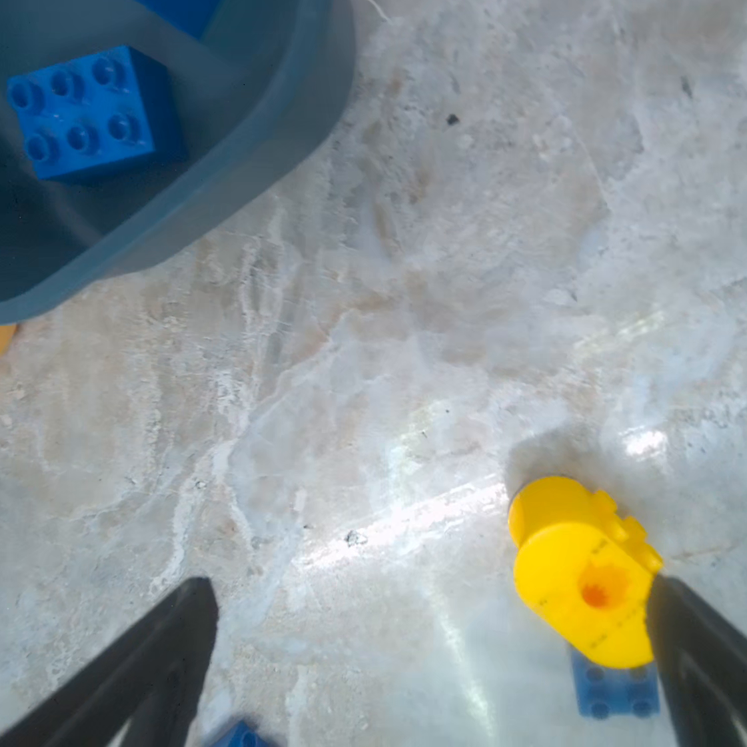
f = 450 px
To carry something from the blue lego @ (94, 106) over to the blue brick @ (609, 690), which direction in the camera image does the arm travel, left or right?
Right
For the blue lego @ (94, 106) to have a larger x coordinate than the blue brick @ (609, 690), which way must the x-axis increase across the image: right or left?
Left
